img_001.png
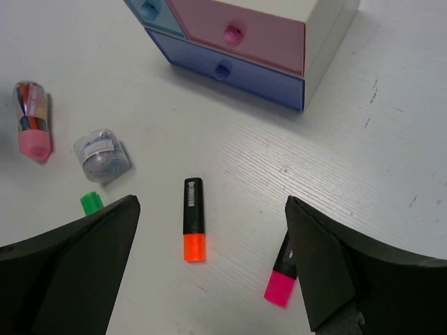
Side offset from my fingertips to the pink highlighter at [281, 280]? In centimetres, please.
6.9 to the right
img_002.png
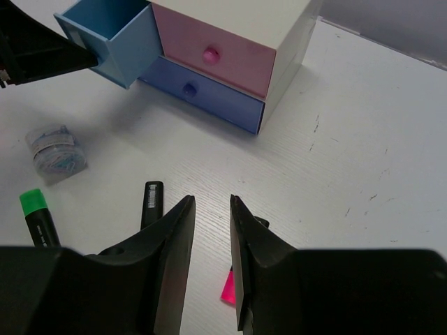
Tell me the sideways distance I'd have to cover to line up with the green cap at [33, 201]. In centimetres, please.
23.9 to the left
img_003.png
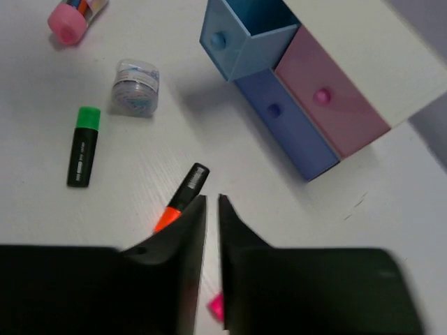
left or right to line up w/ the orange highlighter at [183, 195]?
left
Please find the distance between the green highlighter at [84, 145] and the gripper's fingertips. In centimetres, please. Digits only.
24.7
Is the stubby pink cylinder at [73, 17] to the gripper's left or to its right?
left
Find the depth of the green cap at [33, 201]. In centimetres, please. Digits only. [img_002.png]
34.8
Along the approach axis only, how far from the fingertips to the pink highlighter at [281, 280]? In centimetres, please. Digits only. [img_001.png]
1.6
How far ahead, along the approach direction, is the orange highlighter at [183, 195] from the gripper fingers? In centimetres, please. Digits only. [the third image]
10.9
